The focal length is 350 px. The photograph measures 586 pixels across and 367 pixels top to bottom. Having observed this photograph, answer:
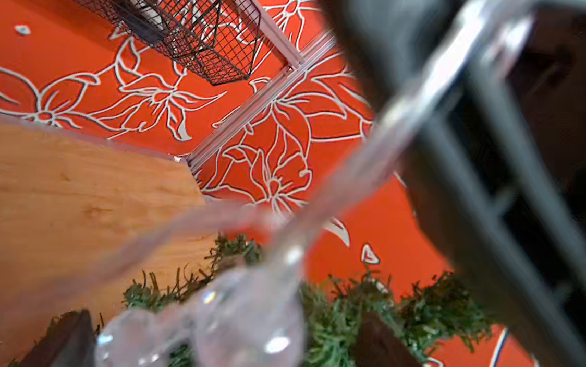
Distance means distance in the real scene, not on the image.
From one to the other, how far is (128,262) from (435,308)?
44.3 centimetres

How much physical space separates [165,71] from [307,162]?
411 mm

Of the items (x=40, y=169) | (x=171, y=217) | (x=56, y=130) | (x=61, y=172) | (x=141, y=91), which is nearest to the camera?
(x=40, y=169)

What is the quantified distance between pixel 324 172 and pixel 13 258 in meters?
0.657

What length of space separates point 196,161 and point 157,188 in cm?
25.9

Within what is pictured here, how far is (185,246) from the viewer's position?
713 mm

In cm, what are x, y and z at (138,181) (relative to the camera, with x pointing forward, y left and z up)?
(68.4, 31.9, 0.2)

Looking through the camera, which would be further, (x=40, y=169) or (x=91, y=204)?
(x=91, y=204)

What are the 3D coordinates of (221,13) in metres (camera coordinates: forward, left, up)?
(0.605, 0.131, 0.295)

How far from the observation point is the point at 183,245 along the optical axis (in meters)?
0.707

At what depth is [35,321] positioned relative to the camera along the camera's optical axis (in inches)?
14.79

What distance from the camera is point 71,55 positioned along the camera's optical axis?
49.0 cm

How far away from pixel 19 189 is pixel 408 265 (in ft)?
2.419

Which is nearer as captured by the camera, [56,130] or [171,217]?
[56,130]

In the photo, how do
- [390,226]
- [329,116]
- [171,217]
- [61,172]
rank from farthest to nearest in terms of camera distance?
[329,116], [390,226], [171,217], [61,172]

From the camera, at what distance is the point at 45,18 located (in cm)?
41.8

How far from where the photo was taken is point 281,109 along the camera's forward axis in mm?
932

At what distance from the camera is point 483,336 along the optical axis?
0.207 meters

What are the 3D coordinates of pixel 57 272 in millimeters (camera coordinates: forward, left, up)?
(429, 308, -110)

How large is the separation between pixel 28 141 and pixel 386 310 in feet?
1.835

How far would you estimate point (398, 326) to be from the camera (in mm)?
207

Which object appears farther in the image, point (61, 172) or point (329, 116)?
point (329, 116)

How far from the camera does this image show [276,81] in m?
0.914
